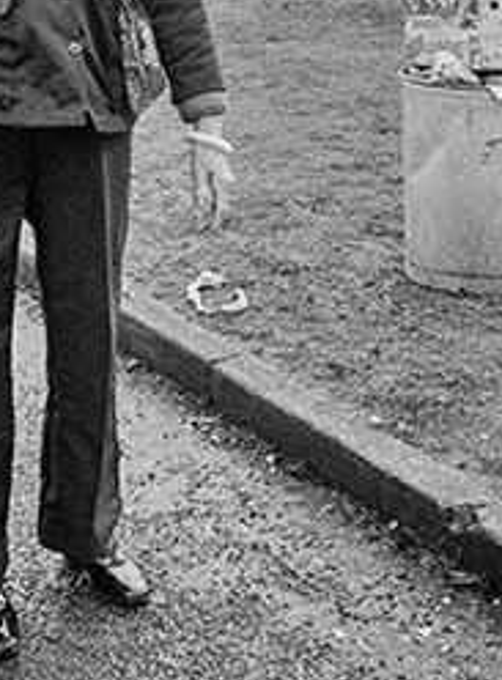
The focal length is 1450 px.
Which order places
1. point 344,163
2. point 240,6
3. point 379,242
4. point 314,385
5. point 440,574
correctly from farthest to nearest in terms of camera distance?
point 240,6 > point 344,163 > point 379,242 > point 314,385 > point 440,574

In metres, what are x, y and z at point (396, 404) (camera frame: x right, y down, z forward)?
(0.42, 0.18, 4.21)

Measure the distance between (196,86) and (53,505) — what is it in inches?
40.4

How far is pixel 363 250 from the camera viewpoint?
5678 millimetres

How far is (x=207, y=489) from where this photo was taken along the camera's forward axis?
3.99m

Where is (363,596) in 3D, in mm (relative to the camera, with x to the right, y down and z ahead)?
(260, 585, 3417)

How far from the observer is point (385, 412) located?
13.6 feet

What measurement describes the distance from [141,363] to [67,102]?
2.06 meters

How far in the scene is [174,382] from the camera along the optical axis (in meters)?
4.71

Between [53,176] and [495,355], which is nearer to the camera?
[53,176]

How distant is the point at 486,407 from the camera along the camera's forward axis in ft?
13.8

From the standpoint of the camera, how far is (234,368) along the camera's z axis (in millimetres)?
4469

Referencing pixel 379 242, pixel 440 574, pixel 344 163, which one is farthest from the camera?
pixel 344 163

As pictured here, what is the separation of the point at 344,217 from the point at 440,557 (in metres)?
2.81

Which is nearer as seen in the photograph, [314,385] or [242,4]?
[314,385]

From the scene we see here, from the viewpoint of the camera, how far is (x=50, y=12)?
113 inches

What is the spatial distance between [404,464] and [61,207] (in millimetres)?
1205

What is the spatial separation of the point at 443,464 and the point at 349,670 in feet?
2.71

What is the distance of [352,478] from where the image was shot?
3.89m

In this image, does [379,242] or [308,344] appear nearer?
[308,344]

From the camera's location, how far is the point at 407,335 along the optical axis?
478 cm

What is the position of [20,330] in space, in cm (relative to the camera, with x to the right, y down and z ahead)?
(-84, -4, 535)

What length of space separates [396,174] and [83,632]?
4.03 metres
